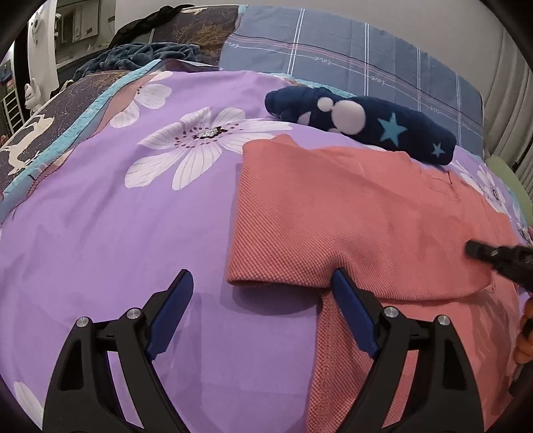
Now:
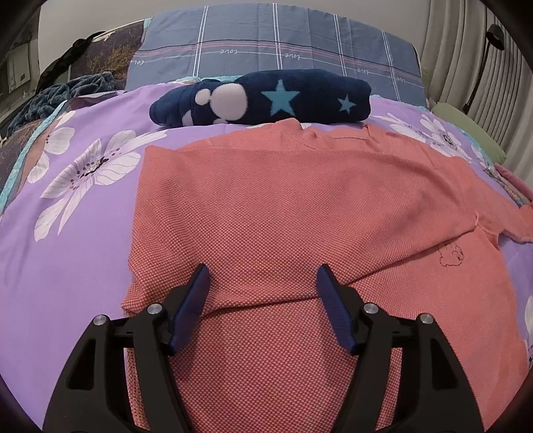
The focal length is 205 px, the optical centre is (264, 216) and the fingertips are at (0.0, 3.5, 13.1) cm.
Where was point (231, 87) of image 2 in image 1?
[353, 105]
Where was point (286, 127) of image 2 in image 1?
[402, 159]
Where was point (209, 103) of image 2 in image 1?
[330, 112]
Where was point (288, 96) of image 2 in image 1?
[397, 129]
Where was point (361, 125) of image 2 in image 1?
[444, 170]
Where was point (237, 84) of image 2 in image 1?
[358, 104]
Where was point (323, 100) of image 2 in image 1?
[422, 141]
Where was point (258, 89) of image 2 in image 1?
[375, 115]
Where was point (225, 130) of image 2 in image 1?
[350, 143]
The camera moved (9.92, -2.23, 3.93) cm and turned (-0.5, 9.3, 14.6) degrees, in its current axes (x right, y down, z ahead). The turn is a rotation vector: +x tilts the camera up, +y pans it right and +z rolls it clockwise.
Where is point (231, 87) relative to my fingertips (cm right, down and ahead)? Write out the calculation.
Match in image 1: (353, 105)
Lens distortion: too large to triangulate
Estimated depth: about 26.0 cm
Right of the camera: about -5.0 cm
Down from the camera: about -19.3 cm
Offset = (right, down, depth) - fingertips = (-5.0, -19.3, 26.0) - (0.0, 3.5, 13.1) = (-5.0, -22.8, 12.9) cm
Is that point where the fingertips would close? no
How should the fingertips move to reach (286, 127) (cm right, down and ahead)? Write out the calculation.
Match in image 1: (402, 159)
Lens distortion: too large to triangulate
Estimated depth: about 21.0 cm
Right of the camera: about 2.5 cm
Down from the camera: about -9.8 cm
Offset = (right, down, depth) - fingertips = (2.5, -9.8, 21.0) - (0.0, 3.5, 13.1) = (2.5, -13.3, 7.9) cm
Is that point where the fingertips would close? no
